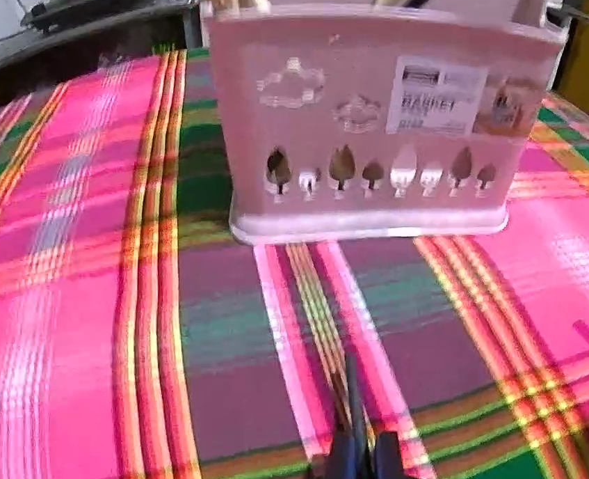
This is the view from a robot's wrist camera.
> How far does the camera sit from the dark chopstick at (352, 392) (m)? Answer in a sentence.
Along the camera's viewing axis, the dark chopstick at (352, 392) is 0.141 meters out.
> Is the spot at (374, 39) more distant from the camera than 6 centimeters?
Yep
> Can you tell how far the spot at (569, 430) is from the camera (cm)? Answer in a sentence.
In camera coordinates, the spot at (569, 430) has a depth of 12.3 centimeters.
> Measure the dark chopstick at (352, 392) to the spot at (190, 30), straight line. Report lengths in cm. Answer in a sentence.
Taking depth into account, the dark chopstick at (352, 392) and the spot at (190, 30) are 104.8 centimeters apart.
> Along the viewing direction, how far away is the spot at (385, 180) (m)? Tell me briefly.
The depth of the spot at (385, 180) is 0.191 meters.
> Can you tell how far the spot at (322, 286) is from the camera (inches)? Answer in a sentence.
Along the camera's viewing axis, the spot at (322, 286) is 7.1 inches out.
